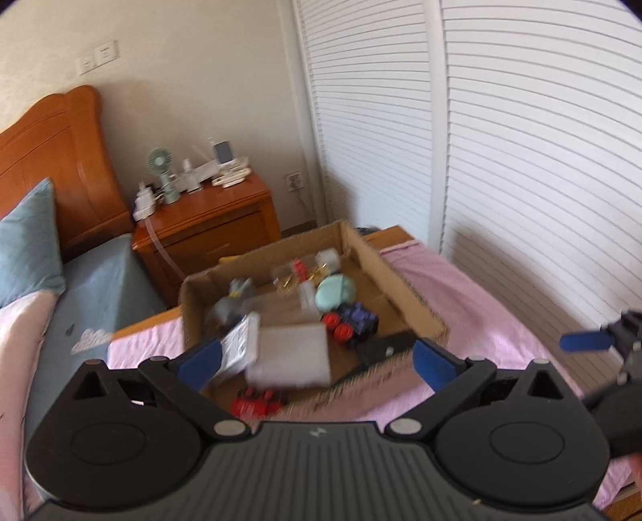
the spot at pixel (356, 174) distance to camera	107.6 cm
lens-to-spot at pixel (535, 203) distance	40.5 cm
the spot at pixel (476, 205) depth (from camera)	55.1 cm
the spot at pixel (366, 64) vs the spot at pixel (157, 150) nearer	The spot at pixel (366, 64)
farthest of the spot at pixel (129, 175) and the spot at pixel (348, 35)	The spot at pixel (129, 175)
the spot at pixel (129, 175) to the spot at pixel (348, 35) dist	95.9 cm
